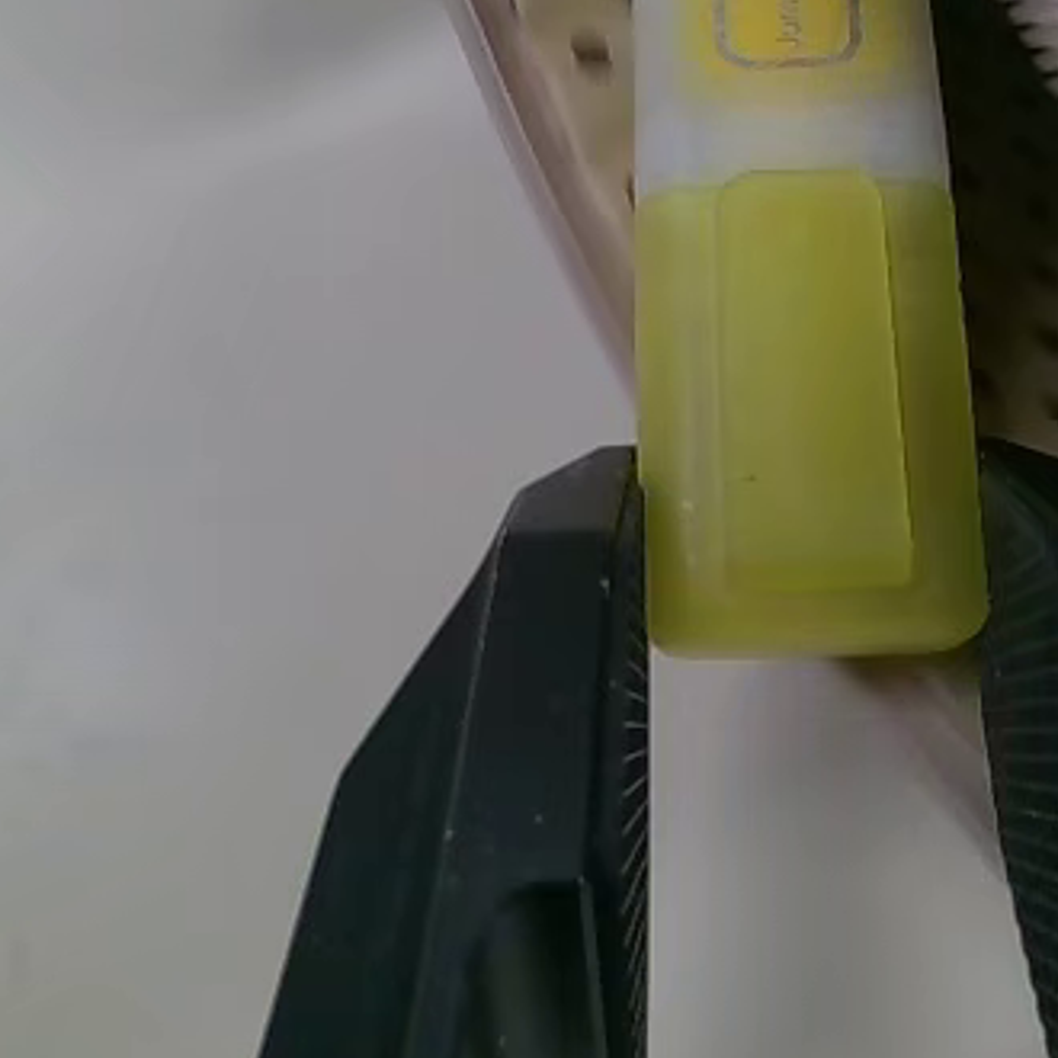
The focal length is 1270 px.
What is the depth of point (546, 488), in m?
0.09
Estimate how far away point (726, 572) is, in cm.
8.8
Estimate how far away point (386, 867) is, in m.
0.06
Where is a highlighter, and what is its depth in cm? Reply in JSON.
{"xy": [796, 245], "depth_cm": 9.3}
